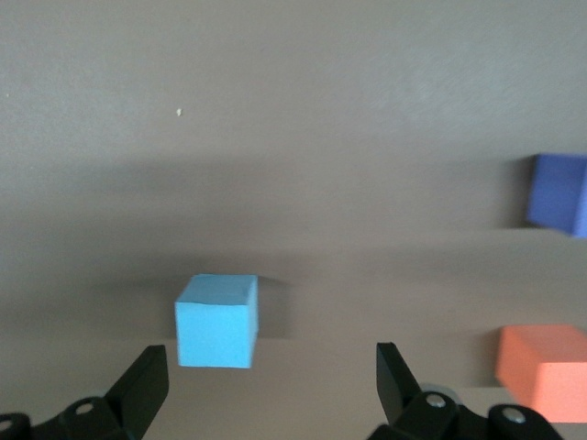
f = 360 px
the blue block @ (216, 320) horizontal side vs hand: Left.
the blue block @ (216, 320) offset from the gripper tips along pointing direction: 12 cm.
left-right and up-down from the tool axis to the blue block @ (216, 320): 5 cm to the left; 3 cm down.
